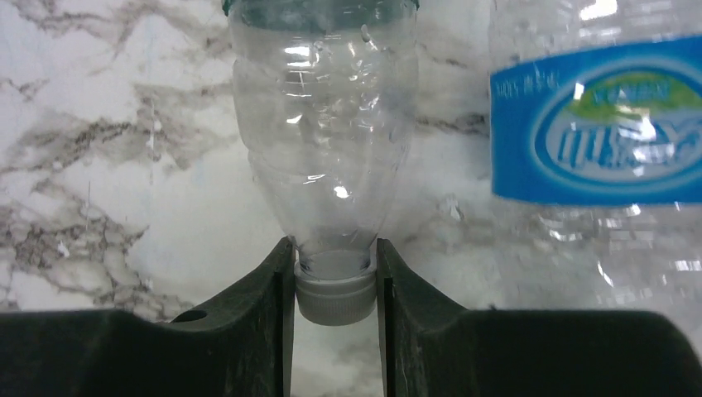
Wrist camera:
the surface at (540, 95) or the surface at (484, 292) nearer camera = the surface at (540, 95)
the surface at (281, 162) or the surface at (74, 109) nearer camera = the surface at (281, 162)
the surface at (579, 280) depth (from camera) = 149 millimeters
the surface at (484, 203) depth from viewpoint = 151 millimeters
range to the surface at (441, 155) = 151 millimeters
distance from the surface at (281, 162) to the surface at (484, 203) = 88 millimeters
